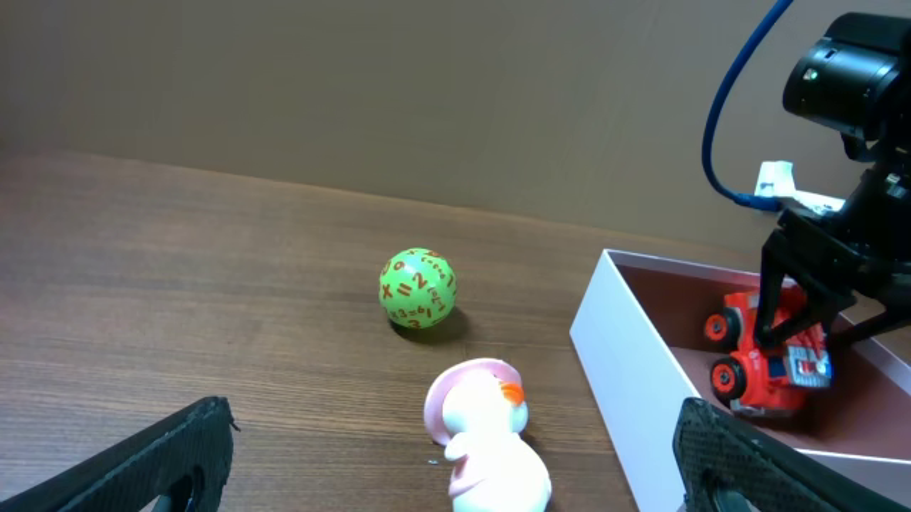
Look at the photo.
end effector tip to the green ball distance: 25.9 centimetres.
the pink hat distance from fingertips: 20.5 centimetres.
